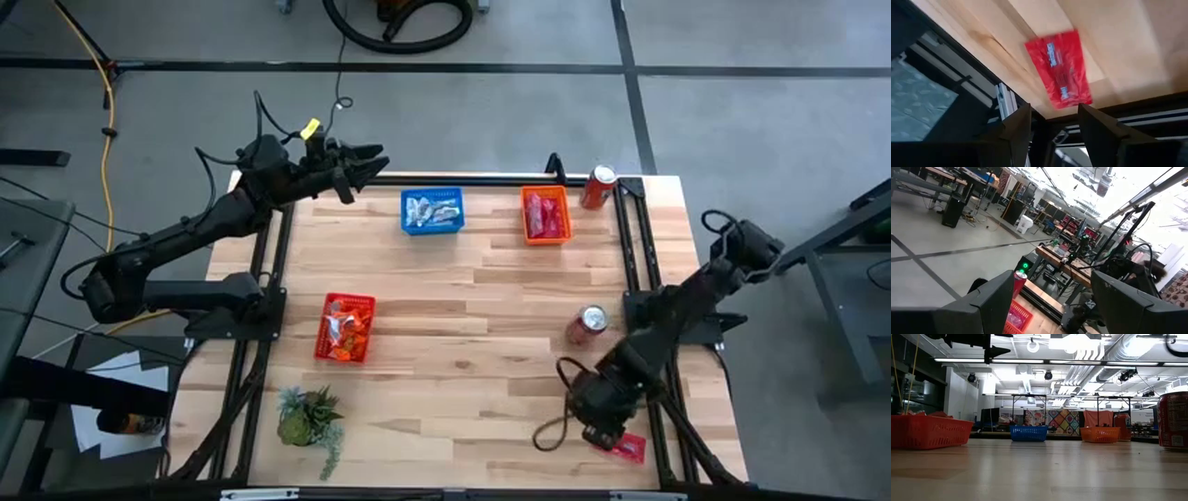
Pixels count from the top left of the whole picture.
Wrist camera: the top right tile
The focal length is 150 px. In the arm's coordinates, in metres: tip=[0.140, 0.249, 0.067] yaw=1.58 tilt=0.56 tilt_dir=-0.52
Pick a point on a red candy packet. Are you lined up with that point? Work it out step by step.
Red candy packet: at (1059, 68)
Going straight down, the gripper lands at: (1073, 56)
Offset right in the image ≈ -0.011 m
Offset up in the image ≈ -0.017 m
Image right, in the arm's axes = (cos(yaw), sin(yaw)) = (cos(1.58), sin(1.58)) = (-0.009, 1.000)
Image up, in the arm's axes = (-sin(yaw), cos(yaw)) = (-1.000, -0.009)
Move = offset right × image right + offset up × image up = -0.011 × (-0.009, 1.000) + (-0.017) × (-1.000, -0.009) = (0.017, -0.011) m
New position = tip + move = (0.140, 0.249) + (0.017, -0.011) = (0.157, 0.238) m
Length of the move = √(0.017² + (-0.011)²) = 0.02025 m
Lined up (within 0.02 m)? 0.02025 ≥ 0.02, so no
